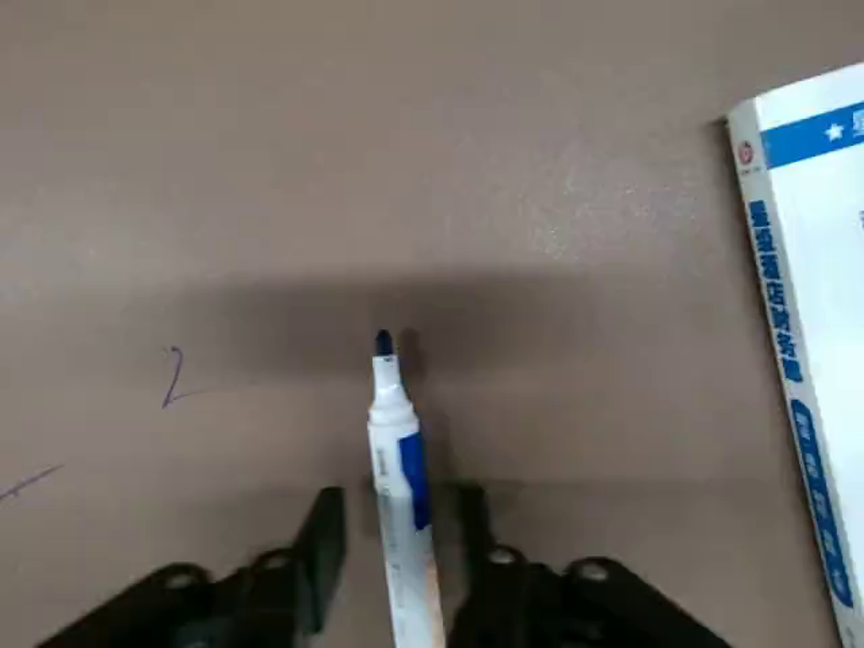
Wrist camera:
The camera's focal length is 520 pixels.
In the wrist view, how should the gripper be shifted to sit in line with the marker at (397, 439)?
1) 0.0 inches to the left and 1.0 inches up
2) 0.0 inches to the left and 1.0 inches down
Answer: 1)
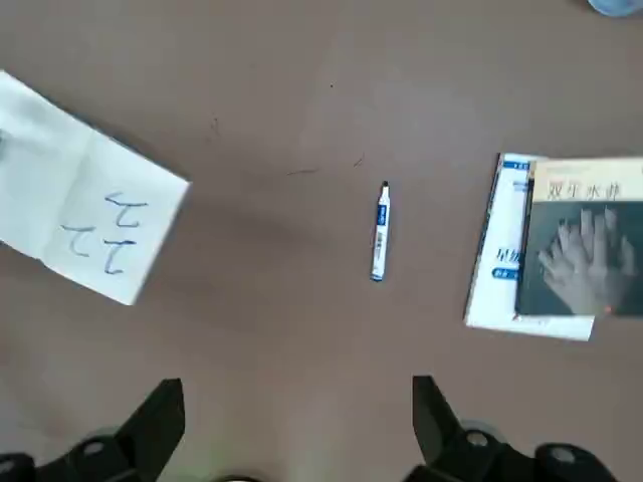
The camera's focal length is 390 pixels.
In the wrist view, how should the gripper be shifted to sit in line with the marker?
1) 3.3 inches to the right and 0.4 inches up
2) 3.3 inches to the left and 0.4 inches up
Answer: 1)
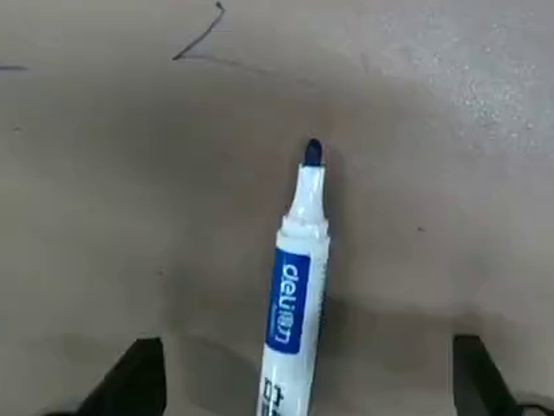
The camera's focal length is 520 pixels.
In the wrist view, how should the gripper be shifted to sit in line with the marker at (289, 294)?
1) 0.2 inches to the left and 0.8 inches down
2) 0.2 inches to the left and 0.8 inches up
Answer: 2)
